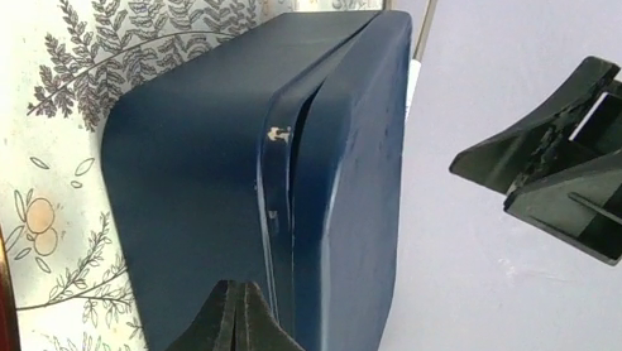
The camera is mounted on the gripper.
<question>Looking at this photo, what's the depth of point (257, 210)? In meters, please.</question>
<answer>0.138m.</answer>
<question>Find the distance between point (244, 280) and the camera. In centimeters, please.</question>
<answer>15.0cm.</answer>
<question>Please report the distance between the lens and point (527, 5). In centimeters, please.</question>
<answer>64.6cm.</answer>
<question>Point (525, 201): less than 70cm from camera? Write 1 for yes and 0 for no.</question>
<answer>1</answer>
